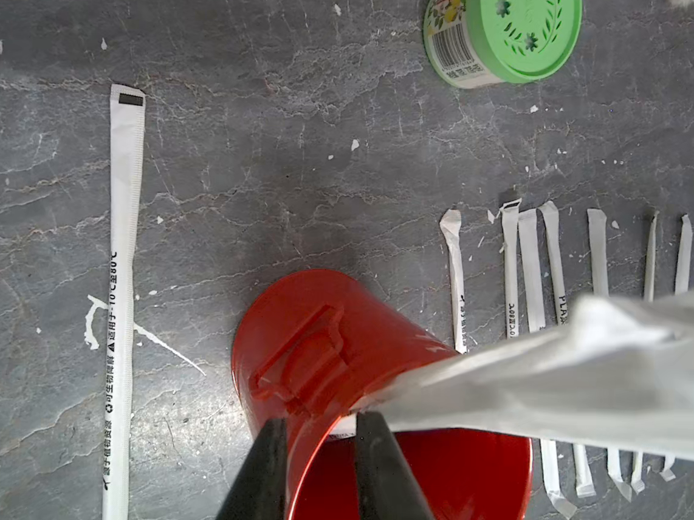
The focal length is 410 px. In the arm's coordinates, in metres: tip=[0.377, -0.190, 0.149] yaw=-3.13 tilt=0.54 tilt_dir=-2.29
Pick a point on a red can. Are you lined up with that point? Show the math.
Red can: pixel (321, 348)
Where the gripper would land: (230, 296)
Error right in the picture ≈ 0.019 m
Error up in the picture ≈ 0.001 m
Picture right, in the arm's axes = (cos(yaw), sin(yaw)) = (cos(-3.13), sin(-3.13)) = (-1.000, -0.012)
Picture up, in the arm's axes = (-sin(yaw), cos(yaw)) = (0.012, -1.000)
Move = error right × picture right + error up × picture up = 0.019 × (-1.000, -0.012) + 0.001 × (0.012, -1.000) = (-0.019, -0.001) m
Target = tip + move = (0.377, -0.190) + (-0.019, -0.001) = (0.358, -0.191) m
Distance to move = √((-0.019)² + (-0.001)²) = 0.019 m
Lined up (within 0.02 m)? 0.019 < 0.02, so yes
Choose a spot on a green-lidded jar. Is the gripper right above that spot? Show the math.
Green-lidded jar: pixel (500, 29)
Where the gripper would land: (230, 296)
Error right in the picture ≈ 0.125 m
Error up in the picture ≈ 0.127 m
Picture right, in the arm's axes = (cos(yaw), sin(yaw)) = (cos(-3.13), sin(-3.13)) = (-1.000, -0.012)
Picture up, in the arm's axes = (-sin(yaw), cos(yaw)) = (0.012, -1.000)
Move = error right × picture right + error up × picture up = 0.125 × (-1.000, -0.012) + 0.127 × (0.012, -1.000) = (-0.123, -0.129) m
Target = tip + move = (0.377, -0.190) + (-0.123, -0.129) = (0.254, -0.319) m
Distance to move = √((-0.123)² + (-0.129)²) = 0.178 m
Lined up (within 0.02 m)? 0.178 ≥ 0.02, so no
